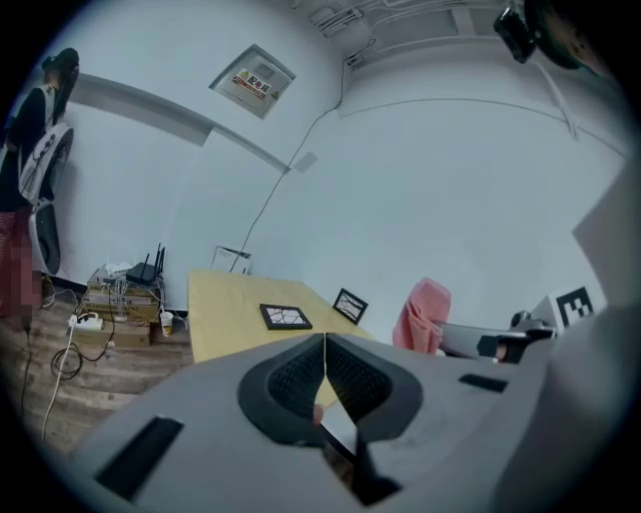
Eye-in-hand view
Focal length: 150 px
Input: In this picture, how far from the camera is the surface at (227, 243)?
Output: 108 cm
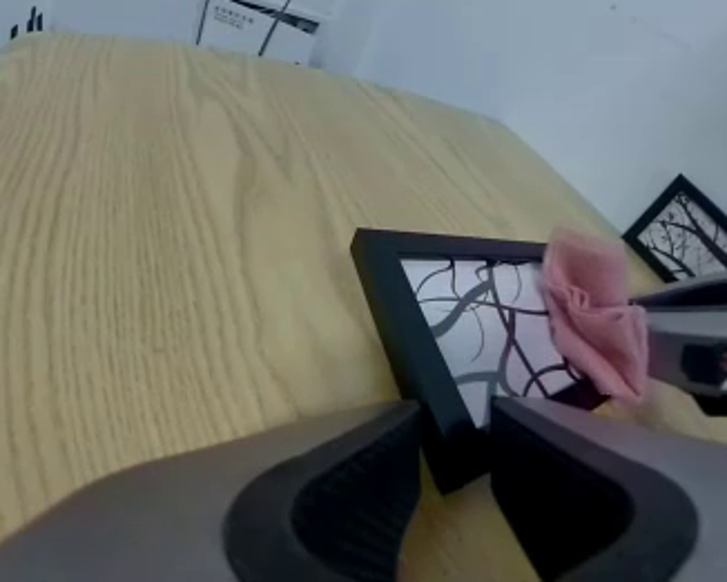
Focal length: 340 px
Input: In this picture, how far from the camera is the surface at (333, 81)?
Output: 31 cm
